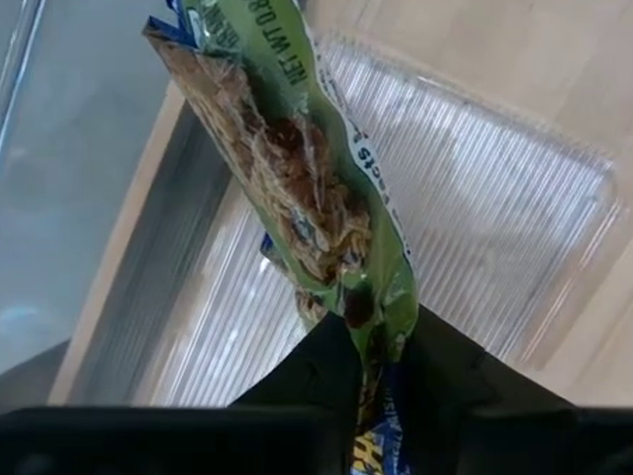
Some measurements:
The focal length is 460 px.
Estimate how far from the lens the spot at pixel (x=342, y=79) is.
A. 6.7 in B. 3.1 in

A

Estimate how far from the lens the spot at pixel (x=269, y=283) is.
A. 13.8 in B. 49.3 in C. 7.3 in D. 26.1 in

C

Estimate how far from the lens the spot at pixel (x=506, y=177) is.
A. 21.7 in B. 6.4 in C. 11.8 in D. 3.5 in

B

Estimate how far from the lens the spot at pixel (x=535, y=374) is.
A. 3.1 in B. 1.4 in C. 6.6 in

C

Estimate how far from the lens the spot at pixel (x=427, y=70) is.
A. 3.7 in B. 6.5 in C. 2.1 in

B

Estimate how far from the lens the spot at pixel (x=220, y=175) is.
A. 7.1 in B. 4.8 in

A

